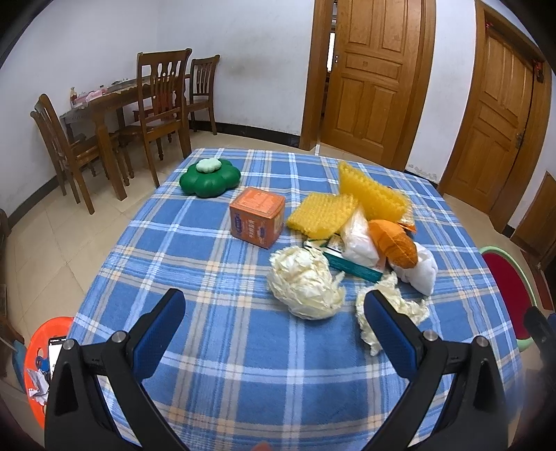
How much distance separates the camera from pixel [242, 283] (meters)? Depth: 0.202 meters.
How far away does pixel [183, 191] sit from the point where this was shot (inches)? I'd estimate 11.9 inches.
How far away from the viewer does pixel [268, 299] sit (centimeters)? It's about 19.1 centimeters away.
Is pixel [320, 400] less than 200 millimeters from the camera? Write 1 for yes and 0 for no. 1
